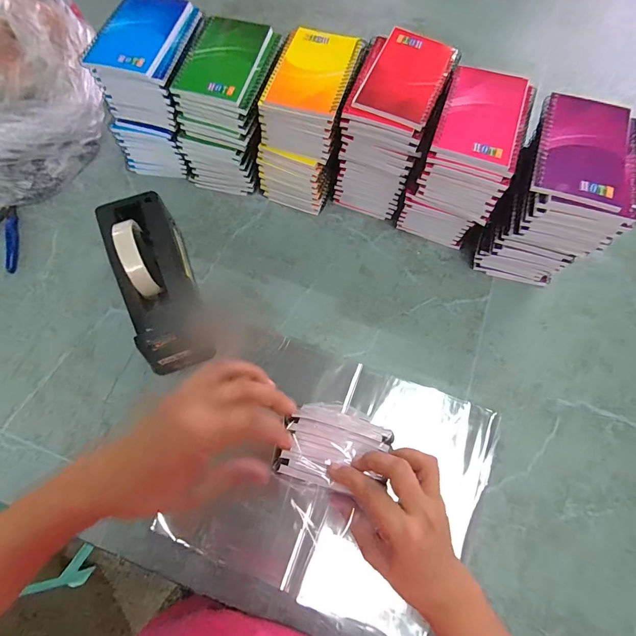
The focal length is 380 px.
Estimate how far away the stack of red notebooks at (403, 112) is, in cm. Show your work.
Opposite edges: (419, 34), (350, 209)
True size ~ 24.9 cm
Apparent size = sqrt((419 - 350)**2 + (209 - 34)**2) = 188 px
Depth = focal length * true size / apparent size = 380 * 24.9 / 188 = 50.3 cm
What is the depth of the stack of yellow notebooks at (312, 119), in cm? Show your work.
Opposite edges: (322, 31), (278, 204)
True size ~ 23.9 cm
Apparent size = sqrt((322 - 278)**2 + (204 - 31)**2) = 179 px
Depth = focal length * true size / apparent size = 380 * 23.9 / 179 = 50.7 cm
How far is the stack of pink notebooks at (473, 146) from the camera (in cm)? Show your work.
Opposite edges: (505, 73), (436, 243)
True size ~ 23.1 cm
Apparent size = sqrt((505 - 436)**2 + (243 - 73)**2) = 183 px
Depth = focal length * true size / apparent size = 380 * 23.1 / 183 = 48.0 cm
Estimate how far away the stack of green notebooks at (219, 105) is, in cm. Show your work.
Opposite edges: (235, 19), (205, 189)
True size ~ 23.6 cm
Apparent size = sqrt((235 - 205)**2 + (189 - 19)**2) = 173 px
Depth = focal length * true size / apparent size = 380 * 23.6 / 173 = 51.8 cm
